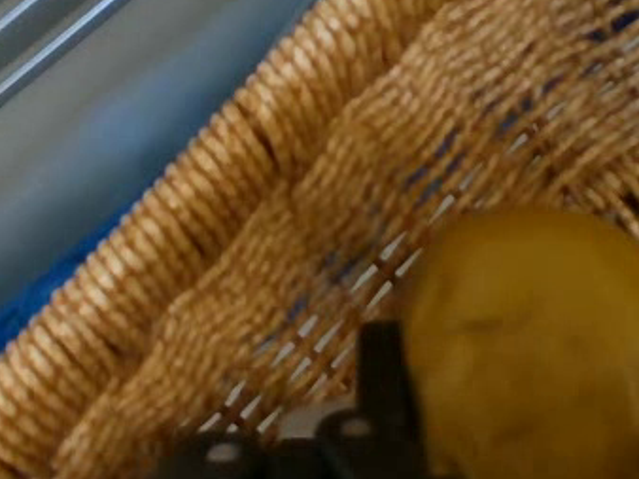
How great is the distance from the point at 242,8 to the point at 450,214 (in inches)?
8.73

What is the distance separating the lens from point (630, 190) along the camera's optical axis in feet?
0.77

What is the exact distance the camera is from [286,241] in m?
0.21

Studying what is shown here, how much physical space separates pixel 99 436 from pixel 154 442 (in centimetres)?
1.5

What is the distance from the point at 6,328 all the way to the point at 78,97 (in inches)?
6.46

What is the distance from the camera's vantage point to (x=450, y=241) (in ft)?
0.57

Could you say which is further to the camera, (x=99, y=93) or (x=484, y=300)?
(x=99, y=93)

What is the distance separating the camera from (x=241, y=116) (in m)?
0.18

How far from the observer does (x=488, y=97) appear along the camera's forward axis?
0.720 ft

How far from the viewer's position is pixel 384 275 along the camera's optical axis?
225mm

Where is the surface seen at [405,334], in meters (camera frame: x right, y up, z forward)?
(0.013, -0.014, 0.172)

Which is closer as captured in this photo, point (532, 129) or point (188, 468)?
point (188, 468)

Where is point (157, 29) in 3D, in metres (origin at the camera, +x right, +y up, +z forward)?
(-0.056, 0.073, 0.392)

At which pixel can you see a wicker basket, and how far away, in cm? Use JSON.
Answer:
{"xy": [284, 106], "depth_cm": 18.1}

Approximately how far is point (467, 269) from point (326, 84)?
0.131 feet

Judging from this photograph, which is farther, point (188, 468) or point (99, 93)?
point (99, 93)

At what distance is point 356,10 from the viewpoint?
18.0cm

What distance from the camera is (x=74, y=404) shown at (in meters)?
0.19

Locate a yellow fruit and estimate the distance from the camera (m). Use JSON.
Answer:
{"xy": [551, 392], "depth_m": 0.158}
